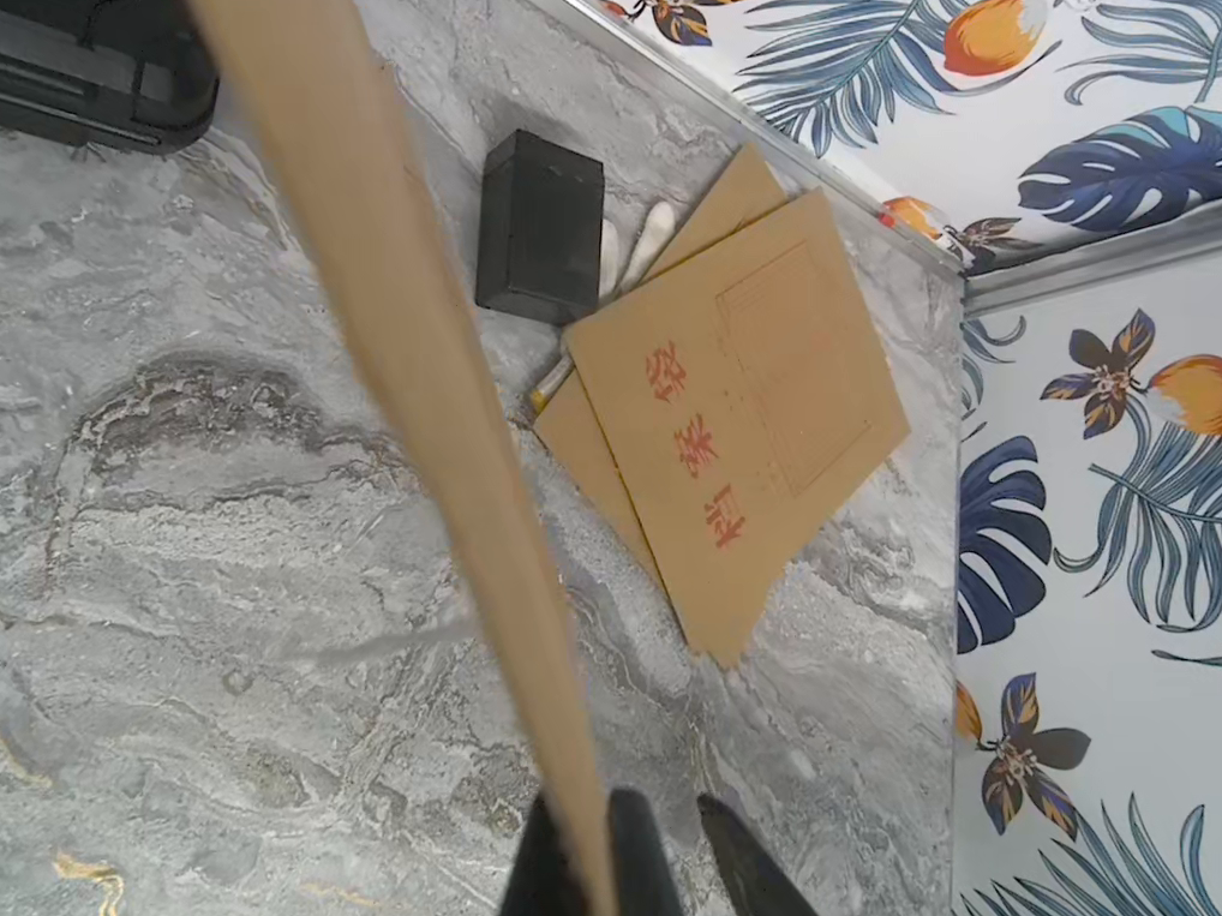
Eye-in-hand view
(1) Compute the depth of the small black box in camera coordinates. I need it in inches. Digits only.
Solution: 20.5
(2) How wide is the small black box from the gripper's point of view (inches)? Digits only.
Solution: 3.1
